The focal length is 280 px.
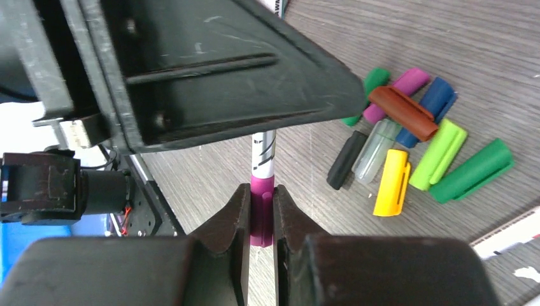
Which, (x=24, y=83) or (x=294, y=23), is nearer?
(x=24, y=83)

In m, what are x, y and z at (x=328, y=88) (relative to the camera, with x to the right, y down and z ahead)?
(0.022, -0.024, 0.098)

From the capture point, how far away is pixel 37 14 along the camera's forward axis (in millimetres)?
74

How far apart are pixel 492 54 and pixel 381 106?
6.1 centimetres

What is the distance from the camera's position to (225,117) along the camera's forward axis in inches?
4.00

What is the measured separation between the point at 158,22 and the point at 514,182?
0.175 m

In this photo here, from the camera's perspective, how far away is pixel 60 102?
0.270ft

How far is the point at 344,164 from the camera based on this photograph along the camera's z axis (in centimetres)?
18.6

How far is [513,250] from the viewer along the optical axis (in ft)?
0.437

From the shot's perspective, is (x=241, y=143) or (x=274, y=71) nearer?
(x=274, y=71)

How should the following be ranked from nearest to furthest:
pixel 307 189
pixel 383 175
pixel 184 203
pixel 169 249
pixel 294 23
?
pixel 169 249, pixel 383 175, pixel 307 189, pixel 294 23, pixel 184 203

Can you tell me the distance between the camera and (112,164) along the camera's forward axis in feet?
1.483

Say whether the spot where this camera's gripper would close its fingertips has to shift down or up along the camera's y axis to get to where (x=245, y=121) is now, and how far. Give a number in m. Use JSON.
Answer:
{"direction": "up", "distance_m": 0.031}

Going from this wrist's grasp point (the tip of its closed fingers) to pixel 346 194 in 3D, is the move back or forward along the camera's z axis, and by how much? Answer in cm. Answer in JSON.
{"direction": "forward", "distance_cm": 4.4}

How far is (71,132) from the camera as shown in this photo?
0.080 metres

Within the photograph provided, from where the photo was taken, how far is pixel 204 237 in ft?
0.251

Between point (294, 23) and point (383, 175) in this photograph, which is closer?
point (383, 175)

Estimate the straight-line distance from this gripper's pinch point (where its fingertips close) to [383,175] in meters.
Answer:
0.077

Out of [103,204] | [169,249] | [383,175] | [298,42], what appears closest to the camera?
[169,249]

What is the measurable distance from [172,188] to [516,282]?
0.322 m

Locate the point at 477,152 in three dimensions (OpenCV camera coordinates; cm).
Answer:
(11.3, -0.2, 14.6)

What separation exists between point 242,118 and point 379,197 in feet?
0.358

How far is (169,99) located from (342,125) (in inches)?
5.32

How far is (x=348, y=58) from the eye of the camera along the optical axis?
0.201m

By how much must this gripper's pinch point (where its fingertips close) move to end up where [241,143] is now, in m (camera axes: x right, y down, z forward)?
(-0.022, -0.030, 0.120)

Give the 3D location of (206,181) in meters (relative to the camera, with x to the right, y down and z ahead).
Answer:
(-0.066, 0.027, 0.302)

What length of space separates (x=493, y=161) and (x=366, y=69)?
95mm
